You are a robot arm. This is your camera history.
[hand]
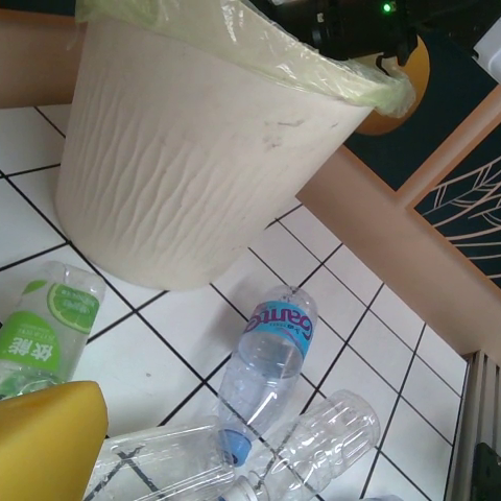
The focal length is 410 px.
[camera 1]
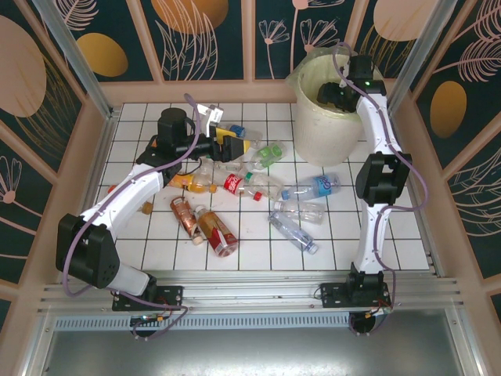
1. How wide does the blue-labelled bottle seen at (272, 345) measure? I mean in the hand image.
~6.8cm
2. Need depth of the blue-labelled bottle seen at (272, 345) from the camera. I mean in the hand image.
~40.4cm
